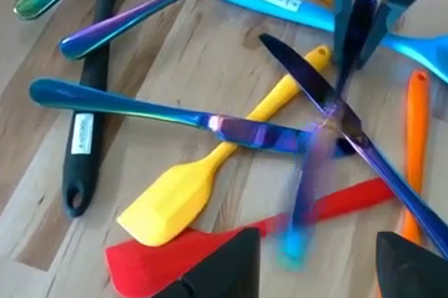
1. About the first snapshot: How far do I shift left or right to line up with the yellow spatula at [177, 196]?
It's 7.9 cm to the left.
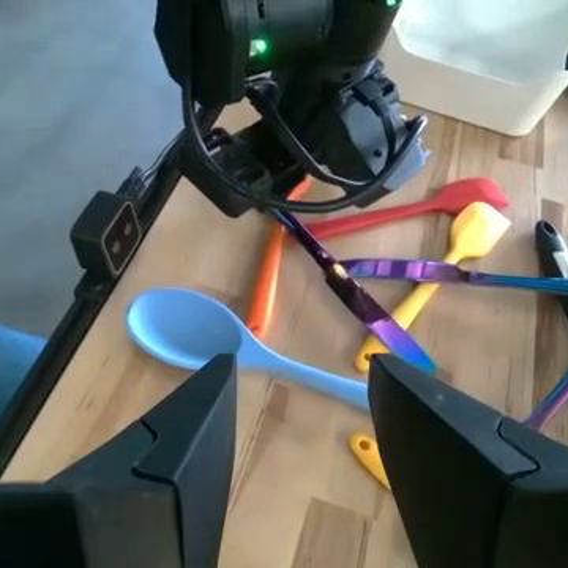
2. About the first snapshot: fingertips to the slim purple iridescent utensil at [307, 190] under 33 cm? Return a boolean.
True
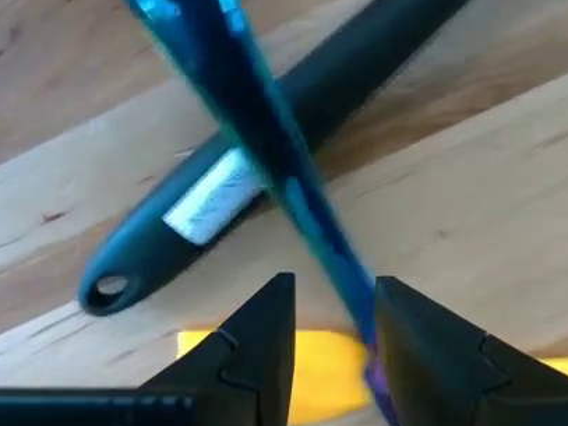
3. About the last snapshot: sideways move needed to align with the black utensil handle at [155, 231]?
4.5 cm to the left to line up with the black utensil handle at [155, 231].
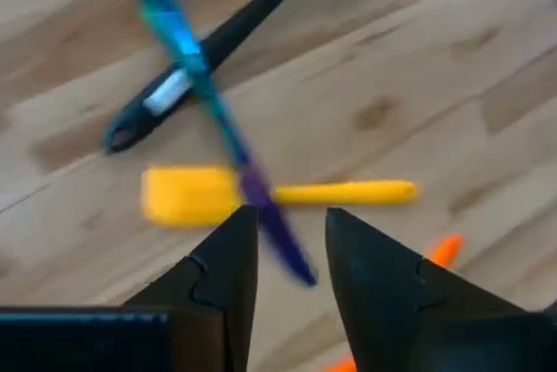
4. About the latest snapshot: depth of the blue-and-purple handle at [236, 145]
Close to 26.0 cm.
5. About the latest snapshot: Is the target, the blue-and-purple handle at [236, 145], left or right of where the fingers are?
Left for the blue-and-purple handle at [236, 145].
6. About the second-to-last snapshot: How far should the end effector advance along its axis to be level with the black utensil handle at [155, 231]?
1.4 cm more.
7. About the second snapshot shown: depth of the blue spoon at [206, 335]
Looks like 35.6 cm.
